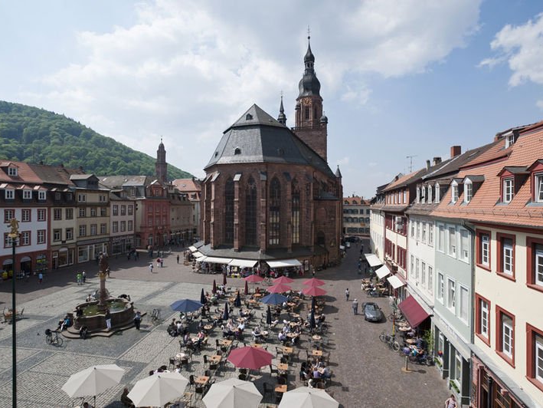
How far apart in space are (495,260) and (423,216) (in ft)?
28.4

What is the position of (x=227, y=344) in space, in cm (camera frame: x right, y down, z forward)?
(-242, 779, 1831)

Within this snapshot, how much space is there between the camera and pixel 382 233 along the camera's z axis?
122 feet

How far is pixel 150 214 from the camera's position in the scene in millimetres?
60899

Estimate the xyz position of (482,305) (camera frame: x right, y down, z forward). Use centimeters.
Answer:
(808, 389, 1256)

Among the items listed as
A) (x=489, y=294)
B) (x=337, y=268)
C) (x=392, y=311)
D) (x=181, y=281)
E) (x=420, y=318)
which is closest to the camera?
(x=489, y=294)

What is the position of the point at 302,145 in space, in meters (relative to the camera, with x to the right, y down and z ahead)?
(5.49, -10.49, 58.88)

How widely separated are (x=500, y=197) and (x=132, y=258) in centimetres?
5009

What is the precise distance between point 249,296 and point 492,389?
68.6 ft

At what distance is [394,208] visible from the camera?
2829 centimetres

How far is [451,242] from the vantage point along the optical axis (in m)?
15.5

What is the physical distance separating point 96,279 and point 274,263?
19.8 meters

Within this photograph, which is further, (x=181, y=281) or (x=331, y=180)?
(x=331, y=180)

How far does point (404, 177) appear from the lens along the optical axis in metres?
36.7

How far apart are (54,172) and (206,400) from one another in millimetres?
43636

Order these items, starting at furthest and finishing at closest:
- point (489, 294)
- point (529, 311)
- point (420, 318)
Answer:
point (420, 318), point (489, 294), point (529, 311)

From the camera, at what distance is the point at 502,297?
10.8 m

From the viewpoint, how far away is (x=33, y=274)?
37700 mm

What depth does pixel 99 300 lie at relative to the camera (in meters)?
23.1

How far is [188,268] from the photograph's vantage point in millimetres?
43276

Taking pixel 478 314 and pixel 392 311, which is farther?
pixel 392 311

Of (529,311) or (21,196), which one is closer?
(529,311)

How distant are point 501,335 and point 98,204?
166ft
